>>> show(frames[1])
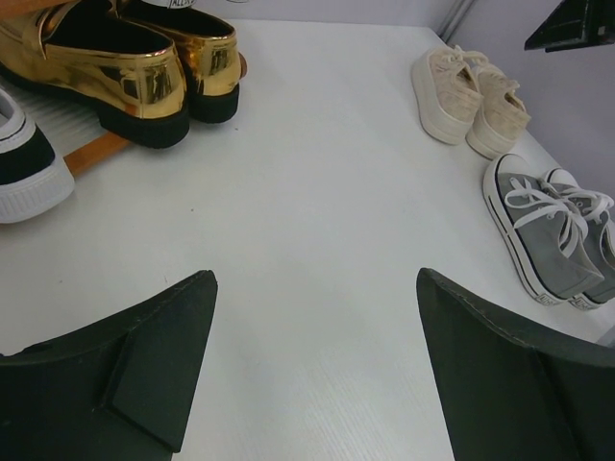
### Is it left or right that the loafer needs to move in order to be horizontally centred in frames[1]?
right

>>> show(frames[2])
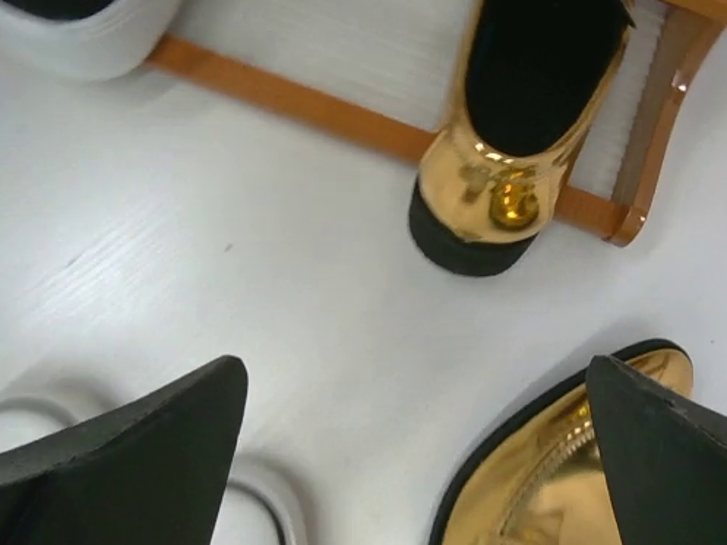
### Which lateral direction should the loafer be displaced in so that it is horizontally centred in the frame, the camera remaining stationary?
left

